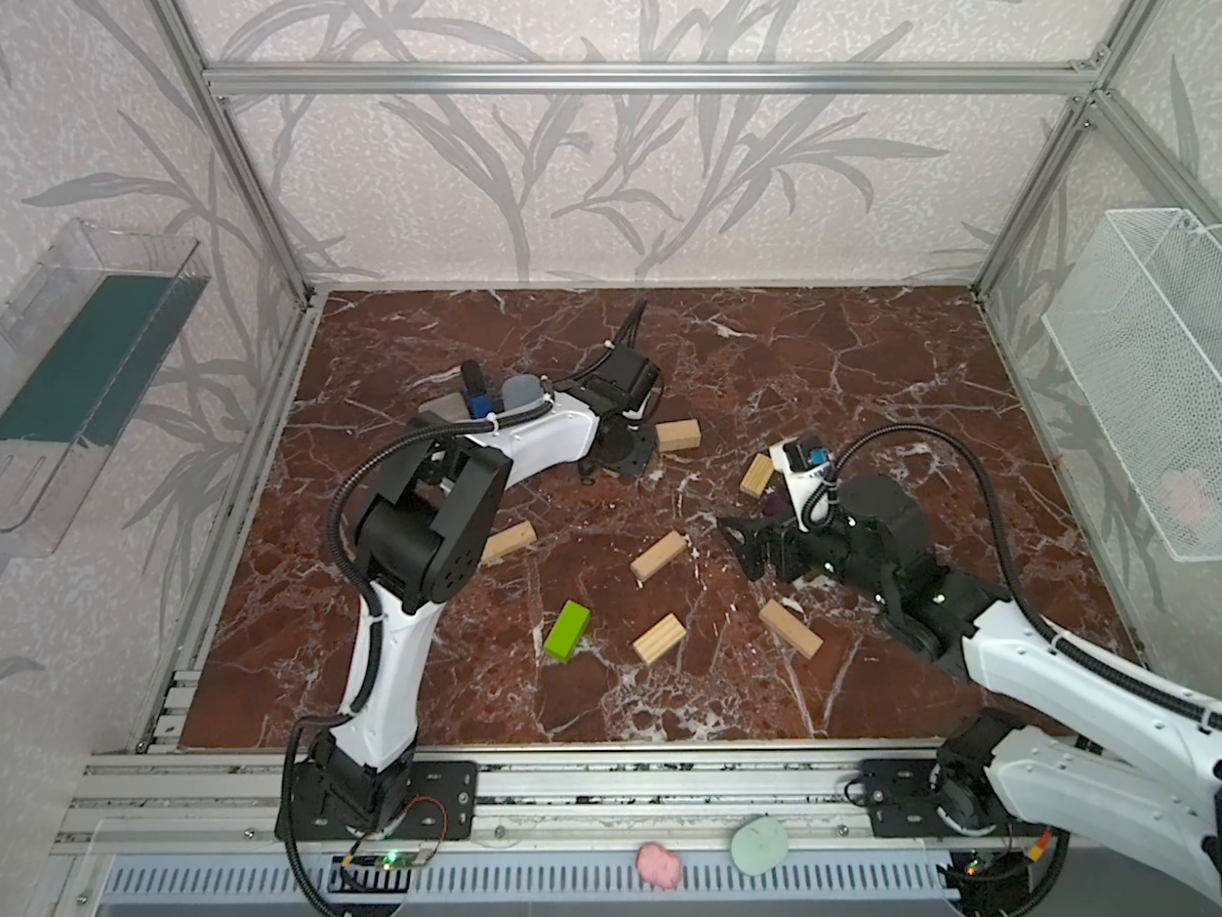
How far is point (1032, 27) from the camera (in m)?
0.945
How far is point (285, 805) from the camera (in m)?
0.715
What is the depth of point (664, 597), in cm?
89.8
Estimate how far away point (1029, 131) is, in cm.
105.7
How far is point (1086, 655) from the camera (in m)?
0.522
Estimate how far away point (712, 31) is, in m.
0.946
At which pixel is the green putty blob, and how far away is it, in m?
(759, 845), 0.707 m
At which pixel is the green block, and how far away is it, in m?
(569, 625), 0.854 m
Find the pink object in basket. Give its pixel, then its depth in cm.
(1183, 494), 76.7 cm
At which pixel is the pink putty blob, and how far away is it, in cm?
(656, 865), 69.6 cm
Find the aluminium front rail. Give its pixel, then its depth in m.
(173, 796), 0.765 m
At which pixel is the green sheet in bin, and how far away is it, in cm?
(98, 369), 65.1 cm
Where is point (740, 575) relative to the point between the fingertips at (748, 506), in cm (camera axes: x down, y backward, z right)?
10.4, -7.6, 0.4
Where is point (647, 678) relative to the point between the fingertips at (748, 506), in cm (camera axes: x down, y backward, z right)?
20.1, -0.1, -11.7
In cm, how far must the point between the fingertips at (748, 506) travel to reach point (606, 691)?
26.8
